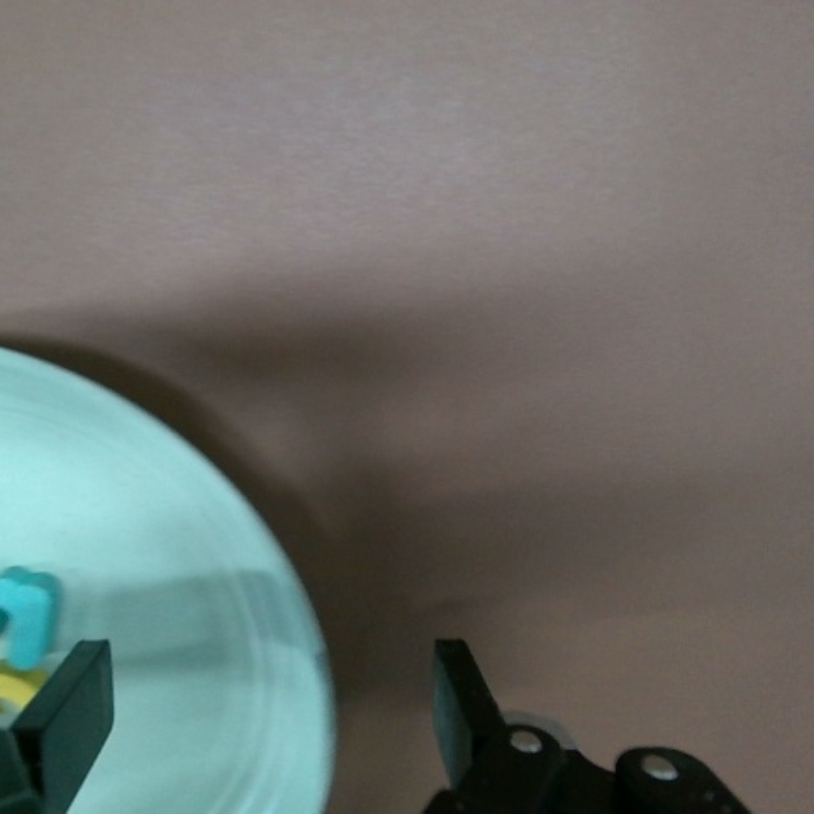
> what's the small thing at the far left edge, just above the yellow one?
a blue piece with a wavy edge
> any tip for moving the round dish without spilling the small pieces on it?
Keep it level and move it slowly so the small pieces don't slide off.
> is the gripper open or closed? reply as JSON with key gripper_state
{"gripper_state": "open"}
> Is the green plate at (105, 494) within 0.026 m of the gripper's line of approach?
No
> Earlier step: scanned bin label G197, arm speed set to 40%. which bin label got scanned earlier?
G197
